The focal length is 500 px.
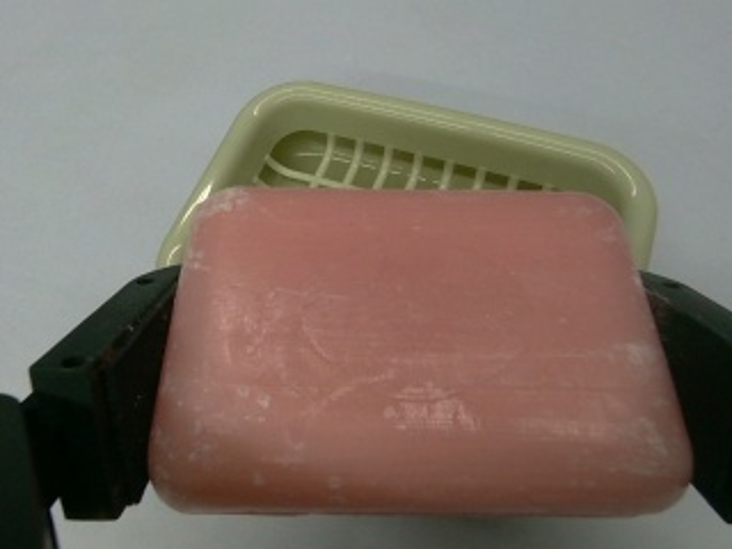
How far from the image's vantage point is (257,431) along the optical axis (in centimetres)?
6.2

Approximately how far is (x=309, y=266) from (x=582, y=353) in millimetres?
40

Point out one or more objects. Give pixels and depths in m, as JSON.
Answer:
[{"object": "soap dish", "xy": [625, 191], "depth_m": 0.129}]

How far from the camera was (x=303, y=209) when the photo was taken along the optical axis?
0.080 meters

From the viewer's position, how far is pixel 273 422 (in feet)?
0.206

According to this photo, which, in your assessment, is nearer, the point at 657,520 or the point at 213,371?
the point at 213,371

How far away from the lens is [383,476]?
0.200 feet

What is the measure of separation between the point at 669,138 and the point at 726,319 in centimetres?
12.2

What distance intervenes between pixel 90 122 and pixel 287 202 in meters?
0.165

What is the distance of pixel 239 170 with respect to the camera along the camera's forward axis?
148 millimetres

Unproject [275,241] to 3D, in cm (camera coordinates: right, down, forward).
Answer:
(-1.4, -0.5, 7.7)

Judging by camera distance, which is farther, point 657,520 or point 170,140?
point 170,140

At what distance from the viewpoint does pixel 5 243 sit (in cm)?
18.1

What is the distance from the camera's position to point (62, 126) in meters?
0.202

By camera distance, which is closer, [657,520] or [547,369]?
[547,369]

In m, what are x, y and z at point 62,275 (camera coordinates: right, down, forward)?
(-0.107, 0.000, 0.173)

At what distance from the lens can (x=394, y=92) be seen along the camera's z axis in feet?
0.625
